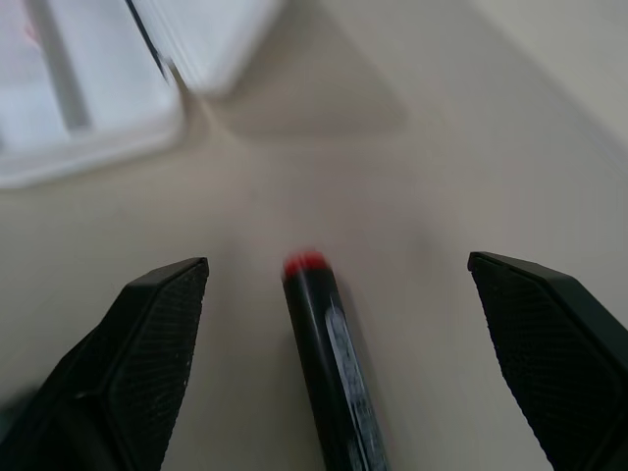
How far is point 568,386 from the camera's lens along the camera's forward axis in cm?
6.5

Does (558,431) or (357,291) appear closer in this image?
(558,431)

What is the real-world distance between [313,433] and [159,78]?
0.535 ft

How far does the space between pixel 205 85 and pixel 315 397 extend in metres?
0.14

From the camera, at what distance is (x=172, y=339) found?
0.248ft

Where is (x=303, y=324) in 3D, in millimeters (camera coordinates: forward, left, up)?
(126, 2, -29)

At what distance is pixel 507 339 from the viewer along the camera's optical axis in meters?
0.08

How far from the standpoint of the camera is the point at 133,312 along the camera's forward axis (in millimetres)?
66

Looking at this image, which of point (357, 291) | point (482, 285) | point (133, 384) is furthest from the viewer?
point (357, 291)

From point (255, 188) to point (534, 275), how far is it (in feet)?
0.39

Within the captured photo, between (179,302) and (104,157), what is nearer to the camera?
(179,302)

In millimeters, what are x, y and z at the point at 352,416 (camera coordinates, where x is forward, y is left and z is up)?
(114, -13, -54)

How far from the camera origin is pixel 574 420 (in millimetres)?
63

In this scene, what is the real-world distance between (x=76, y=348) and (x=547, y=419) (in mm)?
83

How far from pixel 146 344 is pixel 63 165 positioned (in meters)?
0.12

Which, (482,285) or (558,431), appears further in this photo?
(482,285)

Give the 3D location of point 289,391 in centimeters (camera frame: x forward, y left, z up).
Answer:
(12.9, 0.6, -5.2)

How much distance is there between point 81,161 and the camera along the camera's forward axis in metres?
0.15

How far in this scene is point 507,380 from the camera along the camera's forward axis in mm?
84

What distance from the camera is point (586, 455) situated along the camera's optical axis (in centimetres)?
6.1

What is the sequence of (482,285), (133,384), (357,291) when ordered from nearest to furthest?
(133,384) < (482,285) < (357,291)

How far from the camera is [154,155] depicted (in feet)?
0.54

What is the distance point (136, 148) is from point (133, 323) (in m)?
0.12
